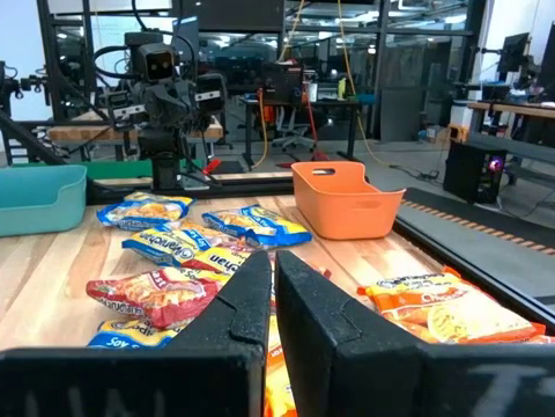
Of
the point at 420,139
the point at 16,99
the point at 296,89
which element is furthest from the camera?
the point at 420,139

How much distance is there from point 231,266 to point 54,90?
1955 mm

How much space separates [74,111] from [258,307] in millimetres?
2367

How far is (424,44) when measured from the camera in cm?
537.4

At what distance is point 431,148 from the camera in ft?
18.021

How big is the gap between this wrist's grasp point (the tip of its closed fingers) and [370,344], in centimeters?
5.2

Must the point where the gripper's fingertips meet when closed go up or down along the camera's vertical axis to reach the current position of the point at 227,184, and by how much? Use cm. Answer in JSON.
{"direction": "up", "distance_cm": 6.9}

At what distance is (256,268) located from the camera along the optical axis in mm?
92

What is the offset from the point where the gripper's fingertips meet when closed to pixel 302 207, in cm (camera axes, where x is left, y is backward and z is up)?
(-4.2, -56.1, 2.0)

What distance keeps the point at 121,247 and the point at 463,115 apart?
540.6cm

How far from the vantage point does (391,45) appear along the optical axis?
5288 mm

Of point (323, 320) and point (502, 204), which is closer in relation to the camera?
point (323, 320)

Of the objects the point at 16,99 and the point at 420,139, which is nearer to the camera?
the point at 16,99

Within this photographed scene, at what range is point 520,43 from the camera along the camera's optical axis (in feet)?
12.221

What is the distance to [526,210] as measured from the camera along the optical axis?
335.8 centimetres

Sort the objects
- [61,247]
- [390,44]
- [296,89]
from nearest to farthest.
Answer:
[61,247] → [296,89] → [390,44]

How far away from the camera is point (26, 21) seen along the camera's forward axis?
8.788 feet

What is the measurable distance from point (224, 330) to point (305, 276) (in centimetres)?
3.0

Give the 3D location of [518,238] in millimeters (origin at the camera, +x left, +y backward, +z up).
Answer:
(-1677, -2800, -207)

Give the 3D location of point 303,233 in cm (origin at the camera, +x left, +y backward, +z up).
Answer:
(-3.7, -57.1, -3.7)

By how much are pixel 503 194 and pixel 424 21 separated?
2.914 m

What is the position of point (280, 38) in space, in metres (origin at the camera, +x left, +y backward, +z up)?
(-0.026, -4.803, 2.145)

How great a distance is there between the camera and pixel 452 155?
3.769 meters

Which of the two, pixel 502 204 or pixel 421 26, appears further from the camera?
pixel 421 26

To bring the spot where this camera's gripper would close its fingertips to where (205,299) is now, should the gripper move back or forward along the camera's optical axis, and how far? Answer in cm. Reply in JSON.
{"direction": "forward", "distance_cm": 22.7}

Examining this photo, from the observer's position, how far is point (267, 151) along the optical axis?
15.805ft

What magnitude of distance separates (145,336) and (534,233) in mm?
3256
